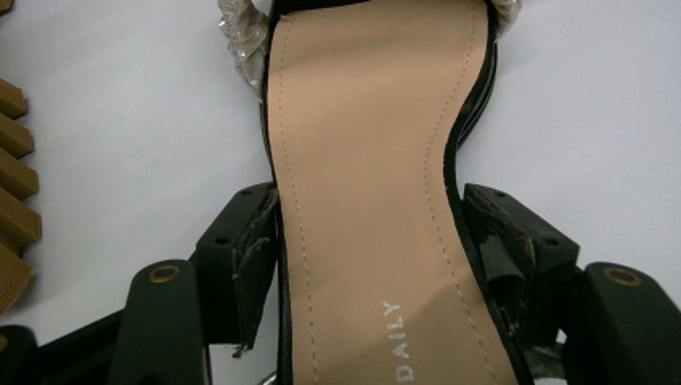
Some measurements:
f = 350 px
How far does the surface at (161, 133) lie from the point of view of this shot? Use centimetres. 13.5 cm
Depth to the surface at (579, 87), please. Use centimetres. 13.0 cm
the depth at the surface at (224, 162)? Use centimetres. 13.0 cm
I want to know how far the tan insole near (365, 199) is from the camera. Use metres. 0.084 m
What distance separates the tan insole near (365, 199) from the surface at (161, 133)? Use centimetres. 9.4 cm
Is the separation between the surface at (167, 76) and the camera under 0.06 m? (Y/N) N
